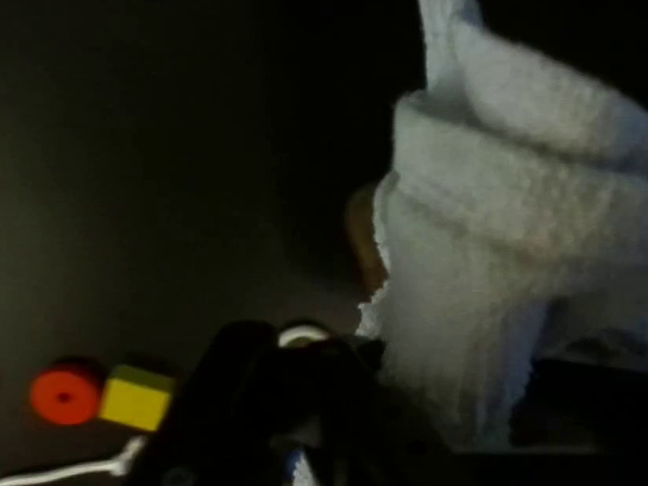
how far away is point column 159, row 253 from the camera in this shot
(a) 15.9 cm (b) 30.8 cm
b

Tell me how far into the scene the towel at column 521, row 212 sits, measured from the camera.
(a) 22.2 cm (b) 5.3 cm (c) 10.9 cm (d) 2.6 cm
c

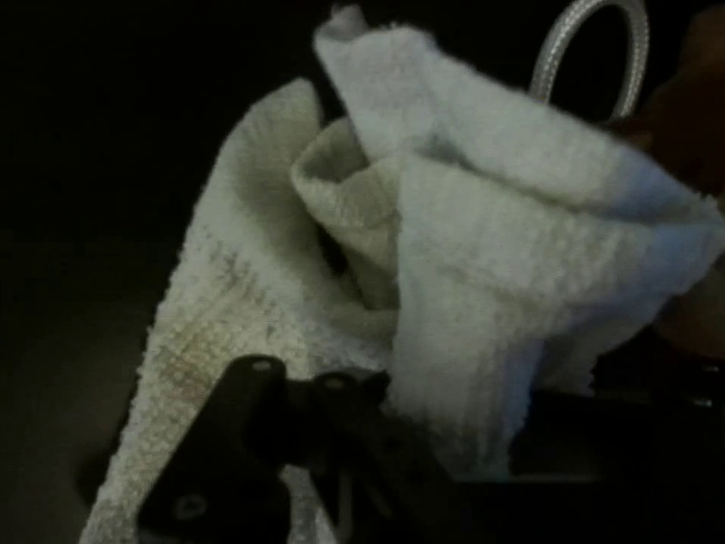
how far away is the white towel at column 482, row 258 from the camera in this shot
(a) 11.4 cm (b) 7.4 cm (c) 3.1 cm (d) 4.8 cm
a

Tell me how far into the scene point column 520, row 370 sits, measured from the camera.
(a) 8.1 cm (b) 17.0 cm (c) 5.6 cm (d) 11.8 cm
d

